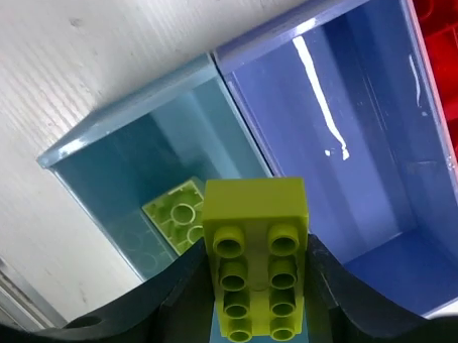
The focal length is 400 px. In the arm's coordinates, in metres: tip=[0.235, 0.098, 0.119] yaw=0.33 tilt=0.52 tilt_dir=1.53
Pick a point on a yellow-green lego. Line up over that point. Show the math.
Yellow-green lego: pixel (255, 218)
Going straight down, the gripper lands at: (260, 245)
Error right in the picture ≈ -0.005 m
Error up in the picture ≈ 0.021 m
Picture right, in the arm's axes = (cos(yaw), sin(yaw)) = (cos(0.33), sin(0.33)) = (0.946, 0.324)
Picture up, in the arm's axes = (-sin(yaw), cos(yaw)) = (-0.324, 0.946)
Move = error right * picture right + error up * picture up = -0.005 * (0.946, 0.324) + 0.021 * (-0.324, 0.946) = (-0.012, 0.018) m
Goal = tip + move = (0.235, 0.098) + (-0.012, 0.018) = (0.223, 0.116) m
Length of the move = sqrt((-0.012)^2 + 0.018^2) = 0.022 m
Lined up already (within 0.02 m)? 0.022 >= 0.02, so no
